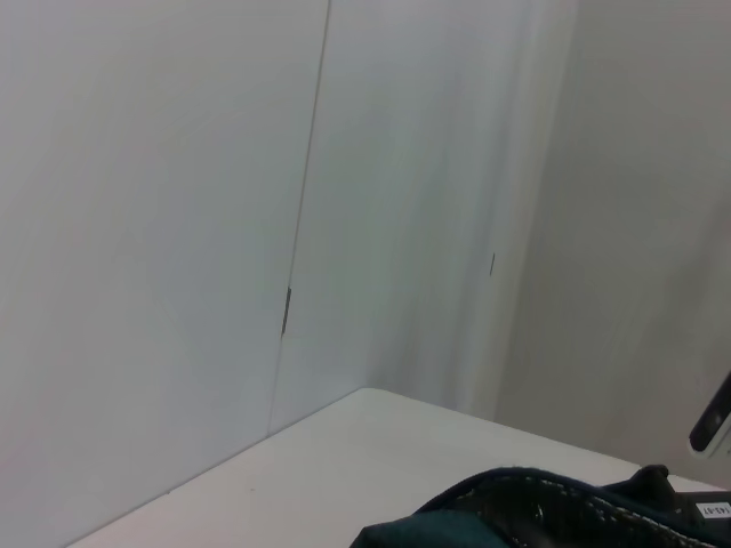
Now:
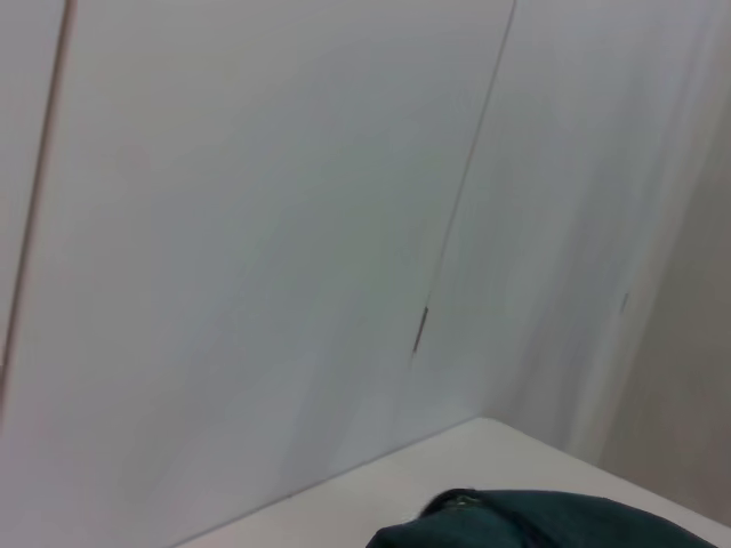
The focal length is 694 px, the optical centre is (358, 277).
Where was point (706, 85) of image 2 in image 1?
[538, 51]
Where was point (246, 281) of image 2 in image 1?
[84, 282]
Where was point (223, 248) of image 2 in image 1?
[52, 251]
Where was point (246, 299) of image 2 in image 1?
[88, 300]
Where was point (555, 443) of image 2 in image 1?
[446, 404]
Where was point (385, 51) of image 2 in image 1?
[199, 42]
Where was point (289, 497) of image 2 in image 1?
[172, 491]
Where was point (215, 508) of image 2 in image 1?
[90, 513]
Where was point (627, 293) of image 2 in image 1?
[493, 254]
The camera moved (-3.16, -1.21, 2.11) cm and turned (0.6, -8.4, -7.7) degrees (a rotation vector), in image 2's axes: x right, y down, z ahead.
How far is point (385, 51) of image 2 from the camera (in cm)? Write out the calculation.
In image 1: (199, 42)
Lens distortion: small
With the camera's turn undone = (199, 42) rotated by (-0.6, 8.4, 7.7) degrees = (335, 42)
Shift in x = 335 - 385 = -50 px
Pixels from centre = 335 - 358 = -23 px
Depth = (focal length * move right - pixels from centre * move ahead) / shift = (694 * (-3.16) - (-23) * 2.11) / (-50) = (-2193.04 - (-48.53)) / (-50) = -2144.51 / (-50) = 42.9 cm
